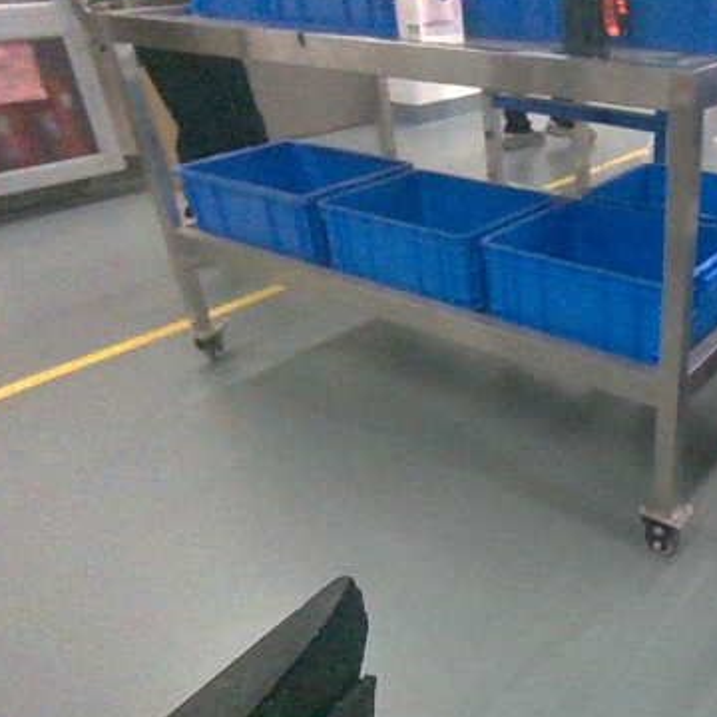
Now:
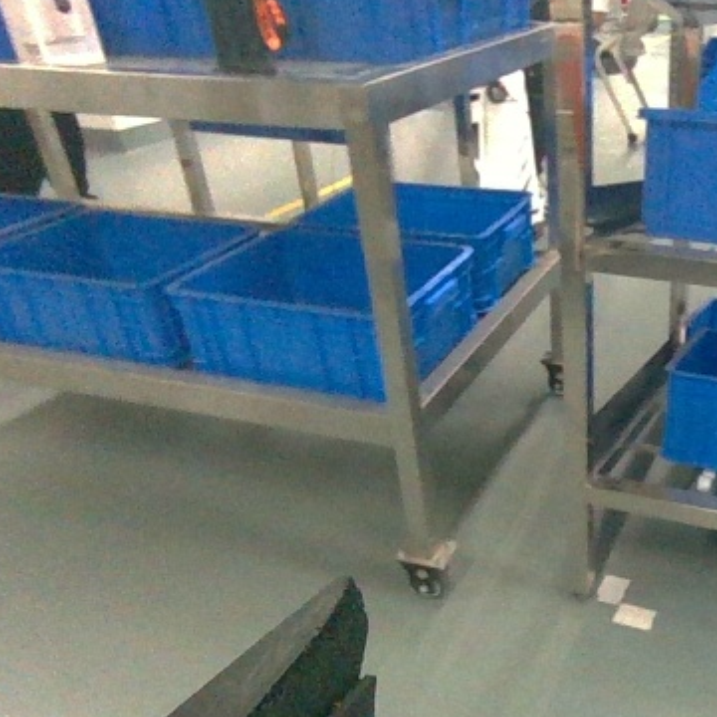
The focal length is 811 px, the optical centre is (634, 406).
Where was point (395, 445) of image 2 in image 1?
[657, 406]
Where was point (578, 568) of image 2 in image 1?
out of view
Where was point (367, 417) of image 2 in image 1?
[636, 376]
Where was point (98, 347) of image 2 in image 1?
[416, 286]
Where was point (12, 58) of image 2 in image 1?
[395, 36]
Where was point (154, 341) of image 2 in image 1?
[461, 285]
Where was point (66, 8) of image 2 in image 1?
out of view
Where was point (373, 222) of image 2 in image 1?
[679, 198]
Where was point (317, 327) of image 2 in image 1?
[605, 289]
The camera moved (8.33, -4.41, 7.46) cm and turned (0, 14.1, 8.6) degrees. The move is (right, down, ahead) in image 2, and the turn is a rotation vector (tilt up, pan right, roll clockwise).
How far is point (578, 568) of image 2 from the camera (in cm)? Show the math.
In image 1: out of view, so can't triangulate
Depth ~ 143.6 cm
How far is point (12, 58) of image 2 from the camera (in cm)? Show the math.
In image 1: (395, 36)
Lens distortion: small
With the camera's turn undone = (395, 36) rotated by (0, -14.1, -8.6) degrees = (94, 51)
Disparity in x = 94 - 12 = 82 px
Pixels from centre = 94 - 634 = -540 px
Depth = (focal length * move right - pixels from centre * move ahead) / disparity = (811 * 8.33 - (-540) * 7.46) / 82 = (6755.63 - (-4028.4)) / 82 = 10784.03 / 82 = 131.5 cm
